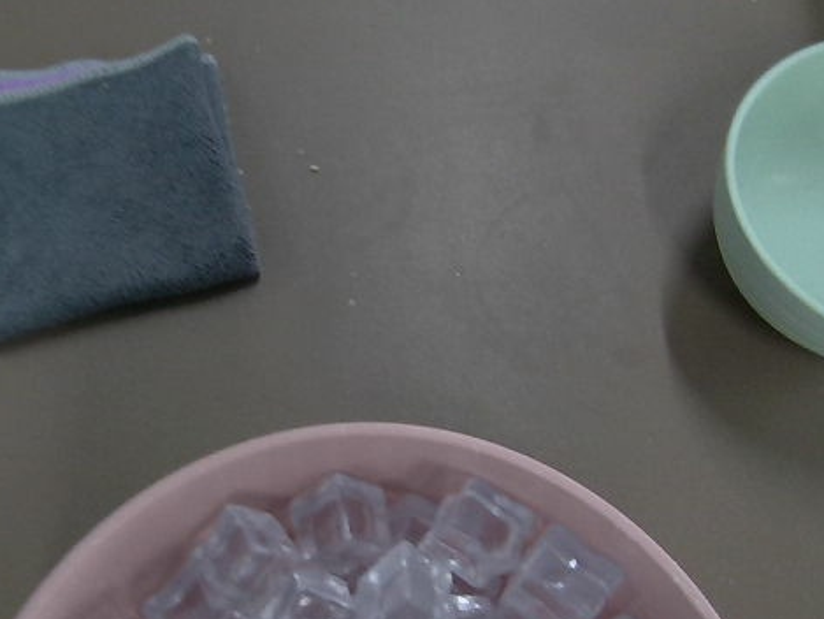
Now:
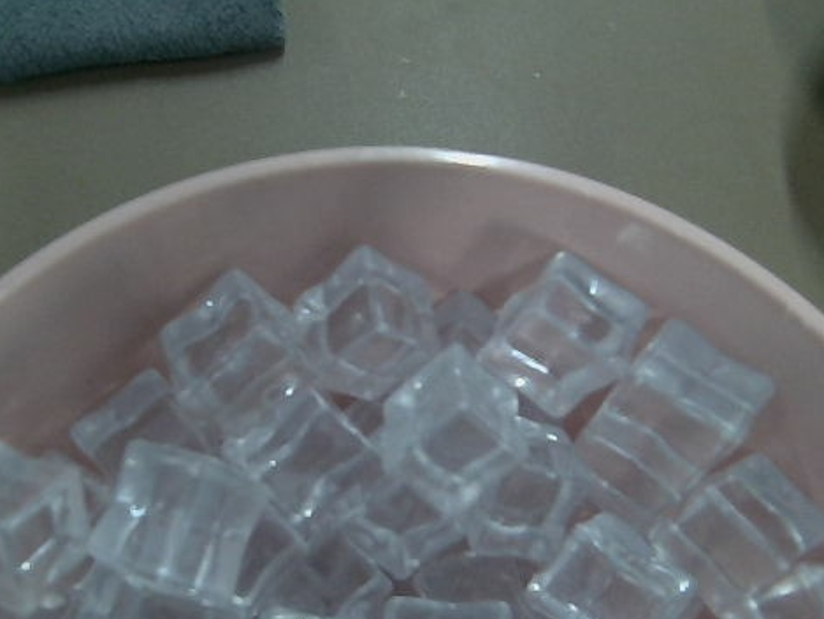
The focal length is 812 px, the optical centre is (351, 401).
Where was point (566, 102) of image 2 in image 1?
[482, 295]
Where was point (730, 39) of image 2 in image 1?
[614, 226]
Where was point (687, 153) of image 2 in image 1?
[582, 327]
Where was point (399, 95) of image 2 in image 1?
[350, 304]
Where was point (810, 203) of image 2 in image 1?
[686, 358]
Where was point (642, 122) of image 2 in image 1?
[544, 304]
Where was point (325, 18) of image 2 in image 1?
[290, 247]
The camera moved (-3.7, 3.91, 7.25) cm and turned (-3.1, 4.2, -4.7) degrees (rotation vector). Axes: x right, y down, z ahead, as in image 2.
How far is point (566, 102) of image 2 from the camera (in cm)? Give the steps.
Same point in image 1: (482, 295)
Lens distortion: small
With the camera's turn undone = (482, 295) rotated by (3.1, -4.2, 4.7) degrees = (432, 260)
Parallax in y = 260 - 102 = 158 px
Pixels from centre = 260 - 401 = -141 px
Depth = (focal length * move down - pixels from centre * move ahead) / parallax = (812 * 3.91 - (-141) * 7.25) / 158 = (3174.92 - (-1022.25)) / 158 = 4197.17 / 158 = 26.6 cm
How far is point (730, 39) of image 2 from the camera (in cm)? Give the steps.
Same point in image 1: (614, 226)
Lens distortion: small
With the camera's turn undone = (614, 226) rotated by (3.1, -4.2, 4.7) degrees = (567, 203)
Parallax in y = 203 - 39 = 164 px
Pixels from centre = 203 - 401 = -198 px
Depth = (focal length * move down - pixels from centre * move ahead) / parallax = (812 * 3.91 - (-198) * 7.25) / 164 = (3174.92 - (-1435.5)) / 164 = 4610.42 / 164 = 28.1 cm
